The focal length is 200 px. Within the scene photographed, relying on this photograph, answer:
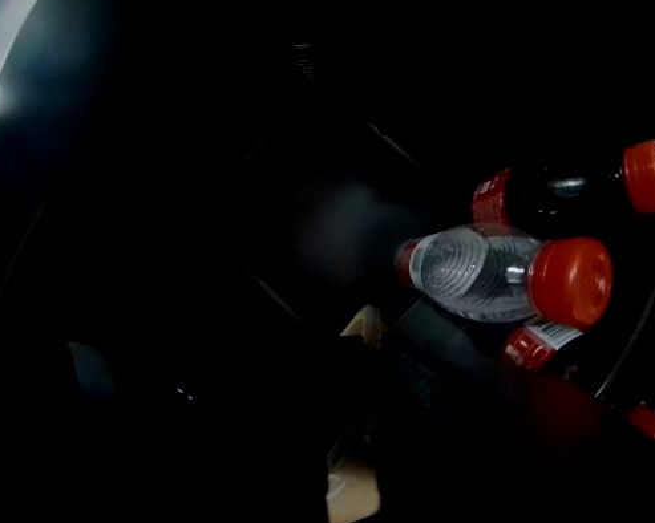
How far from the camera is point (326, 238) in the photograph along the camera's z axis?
0.295 meters

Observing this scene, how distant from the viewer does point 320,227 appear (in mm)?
294

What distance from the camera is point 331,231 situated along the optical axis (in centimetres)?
29.1

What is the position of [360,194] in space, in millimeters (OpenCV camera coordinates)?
(45, -95, 272)

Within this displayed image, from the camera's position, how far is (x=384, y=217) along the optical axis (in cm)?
26.8

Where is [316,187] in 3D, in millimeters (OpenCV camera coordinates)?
(-18, -108, 287)

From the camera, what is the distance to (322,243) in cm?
29.8

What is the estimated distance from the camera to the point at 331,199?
28.4cm

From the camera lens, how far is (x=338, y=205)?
0.283m

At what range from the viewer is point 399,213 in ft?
0.857

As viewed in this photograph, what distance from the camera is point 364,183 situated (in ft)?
0.879
